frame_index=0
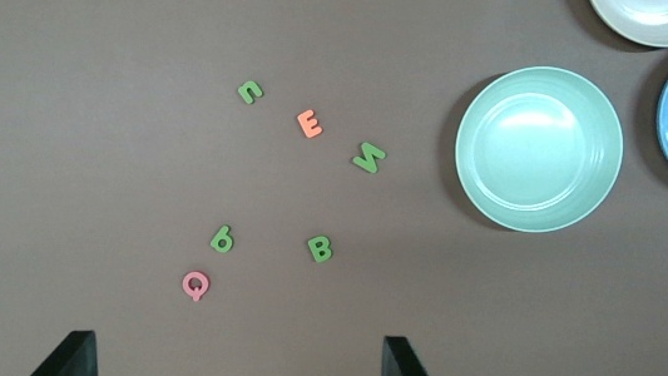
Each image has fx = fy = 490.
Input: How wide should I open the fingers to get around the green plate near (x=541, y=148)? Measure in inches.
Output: approximately 7.8 in
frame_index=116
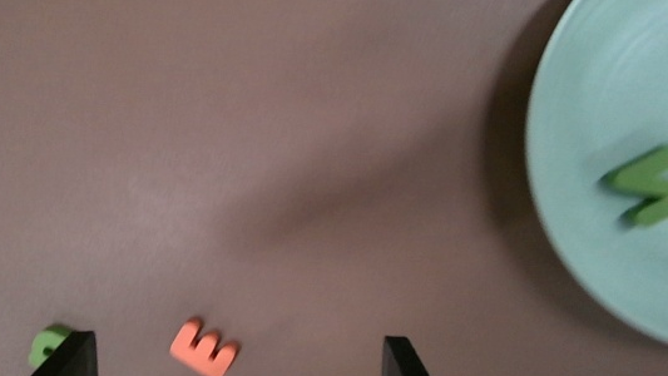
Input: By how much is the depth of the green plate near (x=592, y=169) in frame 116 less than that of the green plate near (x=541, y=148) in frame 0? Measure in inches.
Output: 14.6 in
